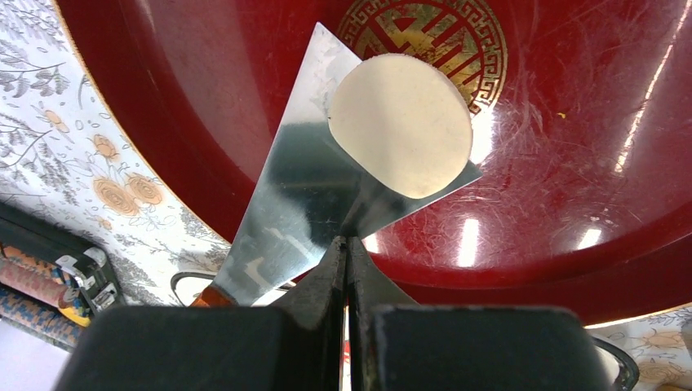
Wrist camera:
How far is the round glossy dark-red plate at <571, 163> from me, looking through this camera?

147 mm

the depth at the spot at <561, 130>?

140 mm

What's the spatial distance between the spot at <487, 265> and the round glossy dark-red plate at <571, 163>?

77 mm

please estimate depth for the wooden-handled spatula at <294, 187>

137 mm

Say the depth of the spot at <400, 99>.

102 mm

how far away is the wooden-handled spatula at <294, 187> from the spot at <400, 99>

56 mm

